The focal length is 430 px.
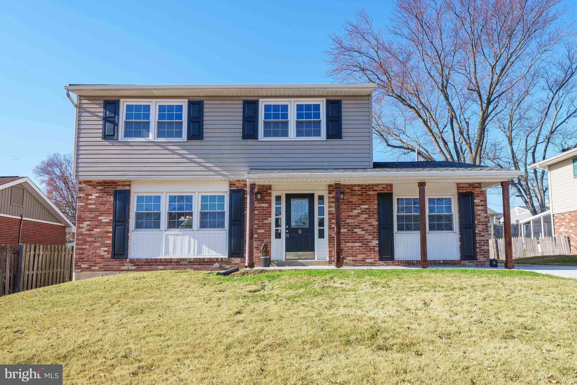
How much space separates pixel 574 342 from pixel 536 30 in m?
20.3

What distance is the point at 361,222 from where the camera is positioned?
39.3ft

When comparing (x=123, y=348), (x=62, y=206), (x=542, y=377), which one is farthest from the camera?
(x=62, y=206)

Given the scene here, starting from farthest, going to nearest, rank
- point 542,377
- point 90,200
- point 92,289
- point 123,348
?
point 90,200 → point 92,289 → point 123,348 → point 542,377

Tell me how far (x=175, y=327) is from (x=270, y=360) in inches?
74.9

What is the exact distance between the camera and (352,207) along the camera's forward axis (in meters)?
12.0

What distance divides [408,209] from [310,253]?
3.00 meters

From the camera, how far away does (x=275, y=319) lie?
6.54m

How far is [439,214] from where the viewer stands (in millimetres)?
12141

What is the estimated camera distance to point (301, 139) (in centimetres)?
1227

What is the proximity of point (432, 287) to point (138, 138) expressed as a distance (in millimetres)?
8690

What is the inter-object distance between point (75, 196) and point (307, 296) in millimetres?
33854

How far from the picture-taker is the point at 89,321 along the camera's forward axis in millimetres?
6820

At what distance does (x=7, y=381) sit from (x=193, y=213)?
7233 mm

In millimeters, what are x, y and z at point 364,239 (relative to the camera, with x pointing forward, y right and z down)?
(11922, 2097, 1274)

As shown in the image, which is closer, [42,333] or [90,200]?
[42,333]

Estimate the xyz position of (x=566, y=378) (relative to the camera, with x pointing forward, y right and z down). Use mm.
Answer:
(4453, 2852, 1904)

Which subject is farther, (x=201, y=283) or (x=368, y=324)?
(x=201, y=283)

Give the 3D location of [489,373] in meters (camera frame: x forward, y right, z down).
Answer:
(4.60, 2.12, 1.92)

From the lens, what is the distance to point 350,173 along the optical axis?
10.9 m

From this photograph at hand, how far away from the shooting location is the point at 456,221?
39.5ft

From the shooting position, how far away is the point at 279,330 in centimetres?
607

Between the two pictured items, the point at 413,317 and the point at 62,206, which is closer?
the point at 413,317
